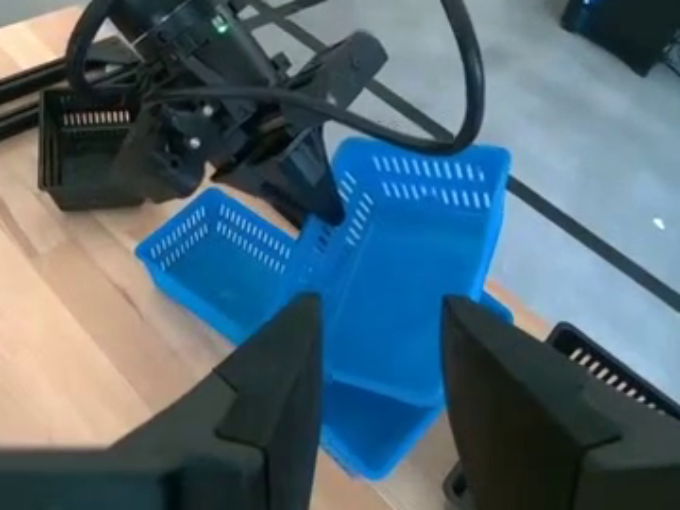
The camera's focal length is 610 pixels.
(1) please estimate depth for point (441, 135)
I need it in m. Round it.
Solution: 2.0
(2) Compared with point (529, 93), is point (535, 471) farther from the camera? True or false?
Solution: False.
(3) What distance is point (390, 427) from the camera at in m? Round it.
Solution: 0.4
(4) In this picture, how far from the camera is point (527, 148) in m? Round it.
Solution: 2.0
